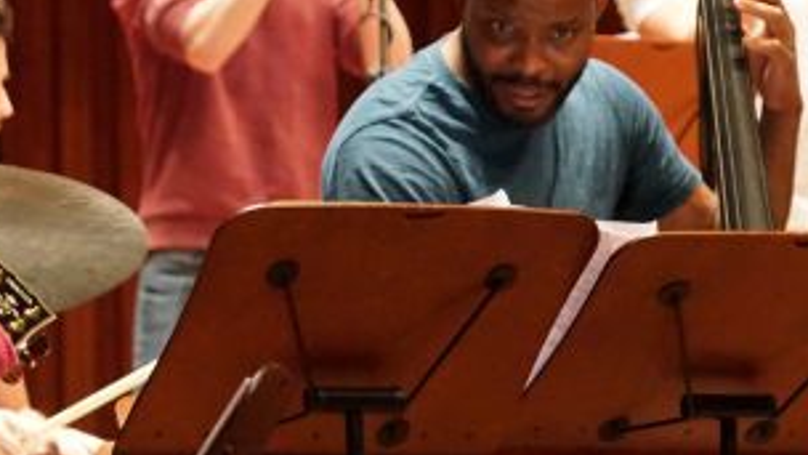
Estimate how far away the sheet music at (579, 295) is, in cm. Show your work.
Endpoints: (657, 225), (526, 379)
True size ≈ 26.3 cm
Apparent size = sqrt((657 - 526)^2 + (379 - 225)^2) = 202 px
Focal length ≈ 5640 px
Depth = focal length * true size / apparent size = 5640 * 26.3 / 202 = 734.3 cm
